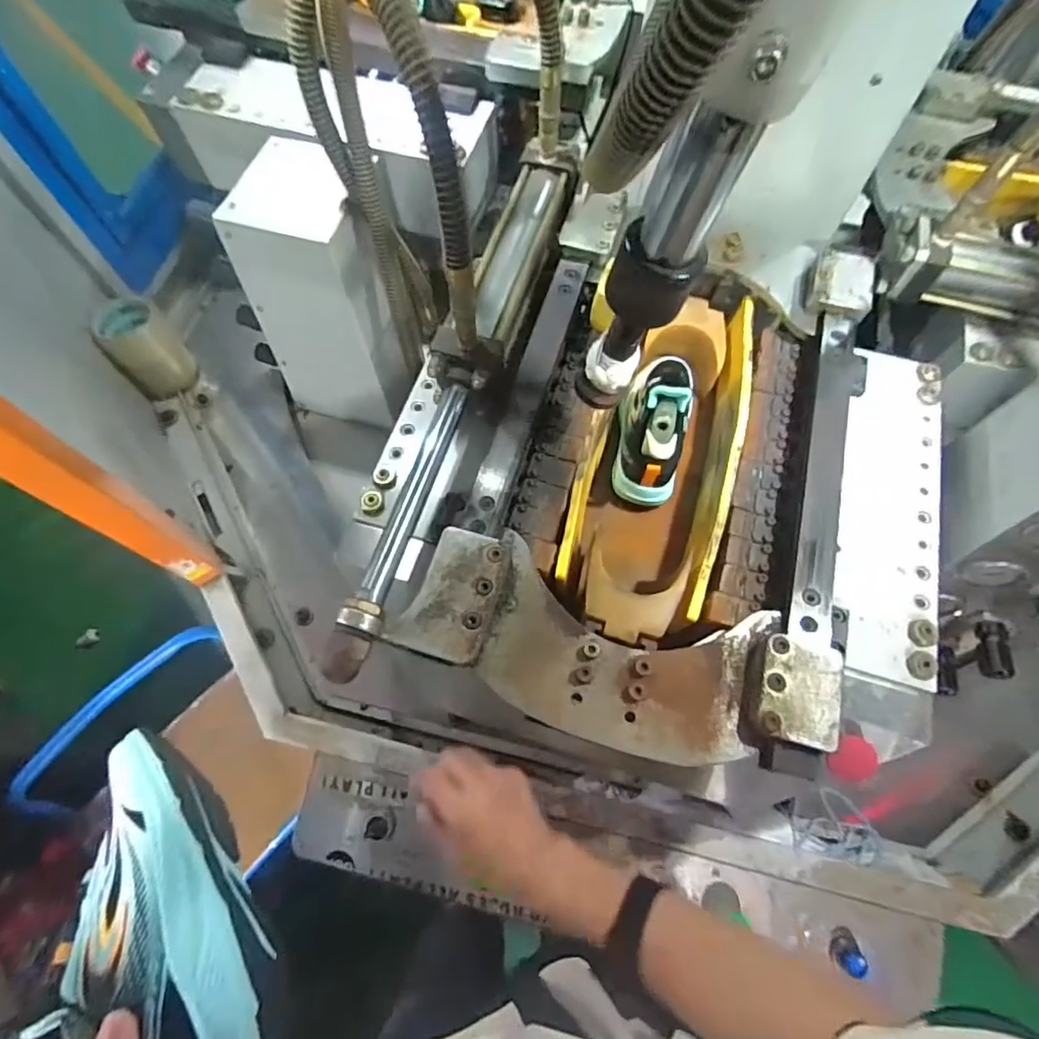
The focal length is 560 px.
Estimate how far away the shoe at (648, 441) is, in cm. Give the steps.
Edges: (668, 355), (632, 506)
Real span across the view ≈ 17.4 cm
Apparent span = √((668 − 632)² + (506 − 355)²) = 155 px
Depth = focal length × real span ÷ apparent span = 560 × 17.4 ÷ 155 = 62.9 cm
